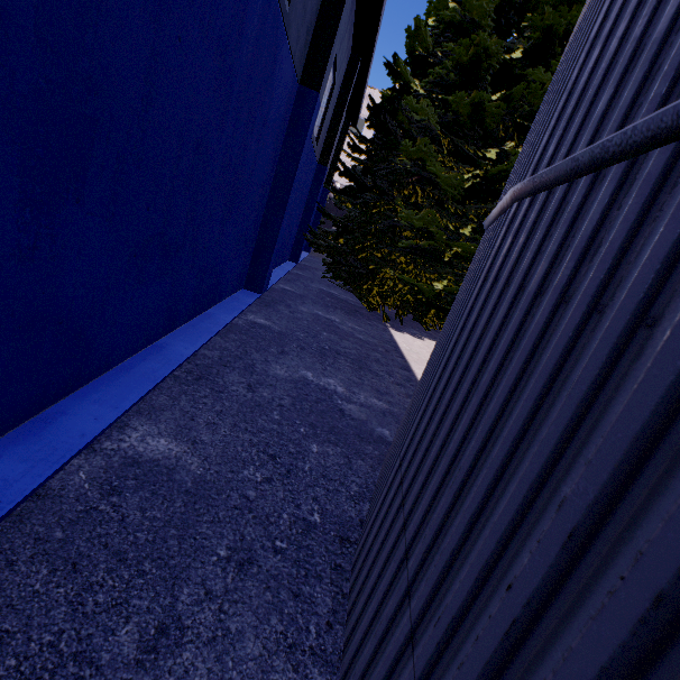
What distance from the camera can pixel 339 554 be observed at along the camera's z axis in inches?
108

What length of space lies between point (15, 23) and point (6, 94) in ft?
1.11

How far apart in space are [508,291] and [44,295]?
10.1 ft

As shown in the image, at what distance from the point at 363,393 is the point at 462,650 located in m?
4.90

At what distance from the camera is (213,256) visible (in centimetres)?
629

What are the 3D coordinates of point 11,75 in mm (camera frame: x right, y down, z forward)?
(-1712, -1380, 1918)

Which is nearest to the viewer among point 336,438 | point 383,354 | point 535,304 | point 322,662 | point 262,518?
point 535,304

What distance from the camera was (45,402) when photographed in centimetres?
306

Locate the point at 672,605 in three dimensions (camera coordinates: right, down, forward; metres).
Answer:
(0.53, 0.43, 0.56)

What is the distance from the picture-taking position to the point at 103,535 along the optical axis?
2303mm

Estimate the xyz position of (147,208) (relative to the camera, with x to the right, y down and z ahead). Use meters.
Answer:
(-1.93, -1.32, 3.65)

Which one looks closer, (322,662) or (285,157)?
(322,662)

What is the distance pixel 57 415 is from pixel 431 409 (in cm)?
309

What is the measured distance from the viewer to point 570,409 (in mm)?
912

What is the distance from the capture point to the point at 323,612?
7.55 feet

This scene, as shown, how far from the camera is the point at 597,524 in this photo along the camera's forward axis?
0.73 m

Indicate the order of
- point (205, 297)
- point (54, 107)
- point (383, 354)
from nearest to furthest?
point (54, 107)
point (205, 297)
point (383, 354)

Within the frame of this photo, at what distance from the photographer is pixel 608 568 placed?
677 mm

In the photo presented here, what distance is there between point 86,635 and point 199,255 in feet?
15.6

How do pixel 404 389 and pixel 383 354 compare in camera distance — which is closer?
pixel 404 389

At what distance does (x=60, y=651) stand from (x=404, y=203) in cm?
1205

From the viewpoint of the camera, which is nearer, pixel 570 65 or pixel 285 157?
pixel 570 65

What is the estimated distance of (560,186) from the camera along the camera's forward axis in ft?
4.87
